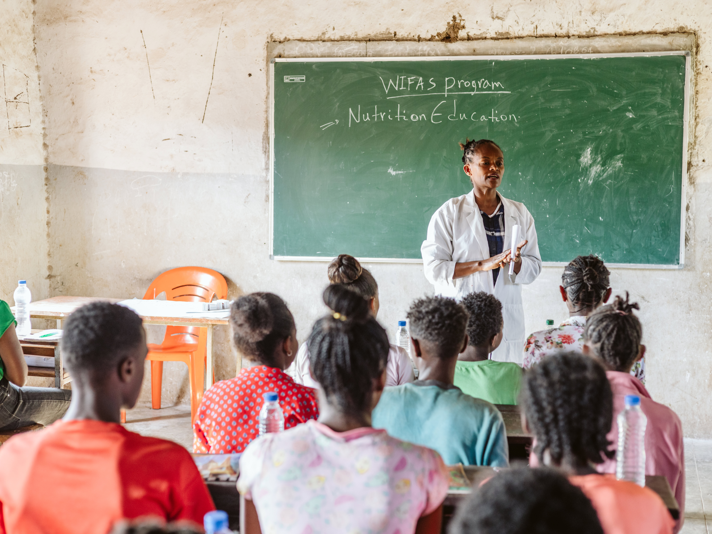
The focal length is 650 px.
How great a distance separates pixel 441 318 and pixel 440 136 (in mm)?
2483

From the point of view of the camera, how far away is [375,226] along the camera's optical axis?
4159 mm

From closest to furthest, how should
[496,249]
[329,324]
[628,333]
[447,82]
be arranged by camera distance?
[329,324]
[628,333]
[496,249]
[447,82]

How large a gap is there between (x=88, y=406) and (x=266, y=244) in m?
3.11

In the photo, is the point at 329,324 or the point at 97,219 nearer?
the point at 329,324

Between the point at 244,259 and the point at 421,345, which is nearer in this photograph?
the point at 421,345

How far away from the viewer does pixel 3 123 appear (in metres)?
4.12

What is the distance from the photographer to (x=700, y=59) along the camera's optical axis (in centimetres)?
369

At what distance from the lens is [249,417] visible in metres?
1.73

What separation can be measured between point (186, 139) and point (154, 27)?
2.47 ft

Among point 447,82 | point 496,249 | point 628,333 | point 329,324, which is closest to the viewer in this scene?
point 329,324

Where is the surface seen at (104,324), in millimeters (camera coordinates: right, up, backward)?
(-504, -116, -1303)

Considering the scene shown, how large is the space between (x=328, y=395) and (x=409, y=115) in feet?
10.1

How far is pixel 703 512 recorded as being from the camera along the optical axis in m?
2.90

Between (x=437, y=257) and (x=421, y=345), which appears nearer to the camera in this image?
(x=421, y=345)

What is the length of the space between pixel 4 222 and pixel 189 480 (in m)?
3.65

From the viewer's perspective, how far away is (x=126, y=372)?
1306 mm

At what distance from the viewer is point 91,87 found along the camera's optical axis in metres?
4.42

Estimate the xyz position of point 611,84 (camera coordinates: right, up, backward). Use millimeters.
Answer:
(1507, 1078, -3795)

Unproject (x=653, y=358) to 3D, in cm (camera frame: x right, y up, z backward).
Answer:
(181, -55, -390)

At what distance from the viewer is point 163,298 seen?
4.35 meters

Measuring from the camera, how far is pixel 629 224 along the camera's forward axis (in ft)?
12.6

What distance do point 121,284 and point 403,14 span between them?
261 centimetres
